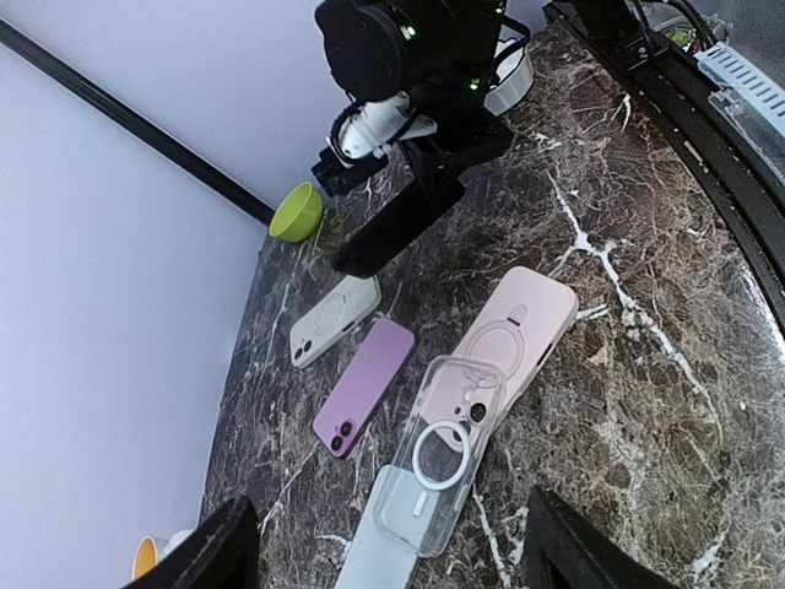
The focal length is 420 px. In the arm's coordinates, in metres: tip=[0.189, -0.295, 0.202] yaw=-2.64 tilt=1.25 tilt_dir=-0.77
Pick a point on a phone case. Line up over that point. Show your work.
Phone case: at (356, 297)
Where the gripper would land: (603, 540)
Offset right in the image: about -0.205 m
Offset up in the image: about 0.303 m
Image right, in the arm's axes = (cos(yaw), sin(yaw)) = (cos(-2.64), sin(-2.64)) = (-0.877, -0.481)
Image up, in the arm's axes = (-sin(yaw), cos(yaw)) = (0.481, -0.877)
Move = offset right * image right + offset up * image up = -0.205 * (-0.877, -0.481) + 0.303 * (0.481, -0.877) = (0.326, -0.167) m
Target = tip + move = (0.189, -0.295) + (0.326, -0.167) = (0.515, -0.462) m
Length of the move = sqrt(0.326^2 + (-0.167)^2) = 0.366 m
Lined up already (within 0.02 m)? 0.366 >= 0.02, so no
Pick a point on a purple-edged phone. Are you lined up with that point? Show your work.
Purple-edged phone: at (369, 374)
Where the gripper would land: (603, 540)
Offset right in the image: about -0.188 m
Offset up in the image: about 0.194 m
Image right, in the arm's axes = (cos(yaw), sin(yaw)) = (cos(-2.64), sin(-2.64)) = (-0.877, -0.481)
Image up, in the arm's axes = (-sin(yaw), cos(yaw)) = (0.481, -0.877)
Move = offset right * image right + offset up * image up = -0.188 * (-0.877, -0.481) + 0.194 * (0.481, -0.877) = (0.258, -0.080) m
Target = tip + move = (0.189, -0.295) + (0.258, -0.080) = (0.447, -0.375) m
Length of the move = sqrt(0.258^2 + (-0.080)^2) = 0.270 m
Lined up (within 0.02 m)? 0.270 >= 0.02, so no
